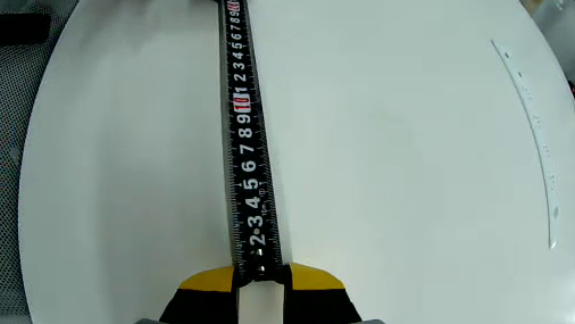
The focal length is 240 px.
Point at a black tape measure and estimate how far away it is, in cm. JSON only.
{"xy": [250, 191], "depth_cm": 11.8}
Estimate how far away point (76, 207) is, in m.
0.135
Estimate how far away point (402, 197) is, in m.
0.138
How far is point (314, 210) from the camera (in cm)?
13.7
